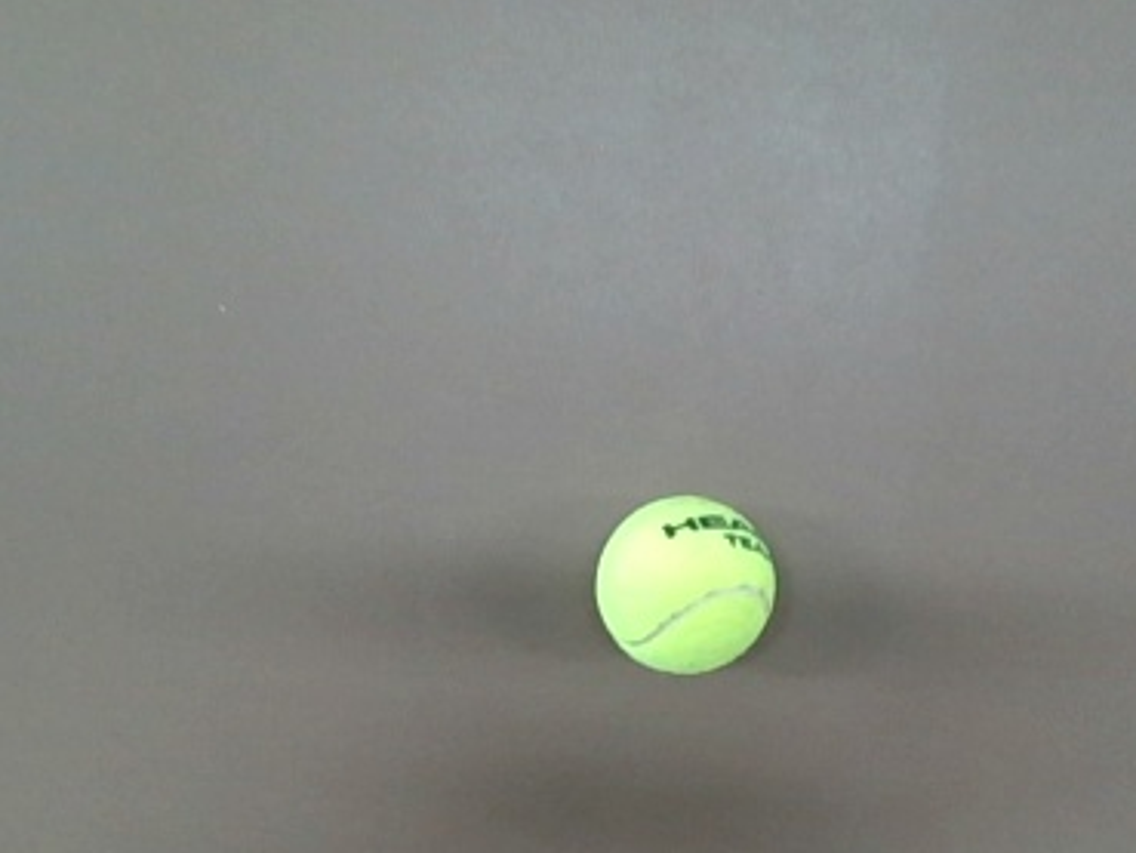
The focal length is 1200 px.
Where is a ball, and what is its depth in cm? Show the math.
Position in the image: (688, 583)
Endpoints: (595, 586), (777, 586)
Span in pixels = 777 − 595 = 182 px
Physical span ≈ 6.5 cm
Depth = focal length × physical span / span in pixels = 1200 × 6.5 / 182 = 42.9 cm
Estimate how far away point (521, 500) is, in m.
0.472
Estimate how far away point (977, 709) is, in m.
0.479
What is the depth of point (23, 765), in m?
0.507
